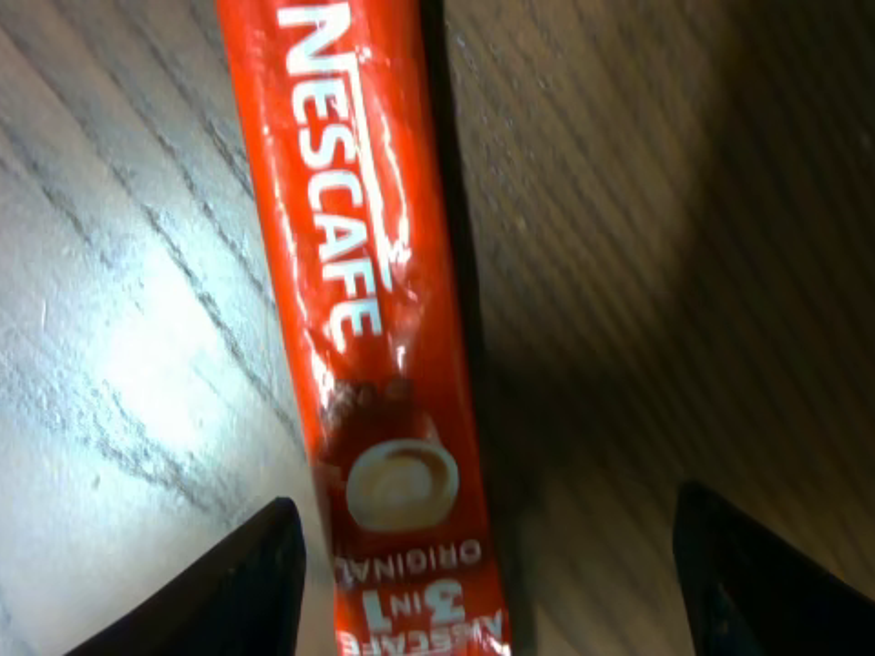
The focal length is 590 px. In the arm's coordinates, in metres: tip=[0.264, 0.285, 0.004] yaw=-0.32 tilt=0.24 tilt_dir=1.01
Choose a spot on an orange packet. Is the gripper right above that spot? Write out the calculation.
Orange packet: at (323, 55)
Spot straight below the gripper: (472, 536)
Offset right in the image ≈ -0.021 m
Offset up in the image ≈ 0.073 m
Image right, in the arm's axes = (cos(yaw), sin(yaw)) = (cos(-0.32), sin(-0.32)) = (0.949, -0.315)
Image up, in the arm's axes = (-sin(yaw), cos(yaw)) = (0.315, 0.949)
Move = offset right × image right + offset up × image up = -0.021 × (0.949, -0.315) + 0.073 × (0.315, 0.949) = (0.003, 0.076) m
New position = tip + move = (0.264, 0.285) + (0.003, 0.076) = (0.267, 0.361) m
Distance to move = √(0.003² + 0.076²) = 0.076 m
Lined up (within 0.02 m)? 0.076 ≥ 0.02, so no
